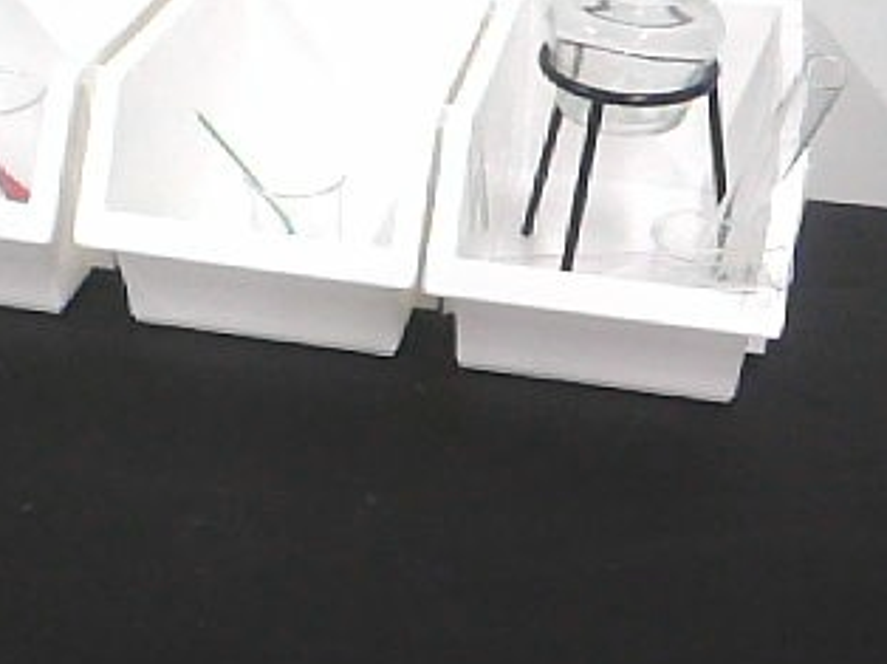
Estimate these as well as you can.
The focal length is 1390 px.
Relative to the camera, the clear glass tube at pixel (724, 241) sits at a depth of 66.4 centimeters.
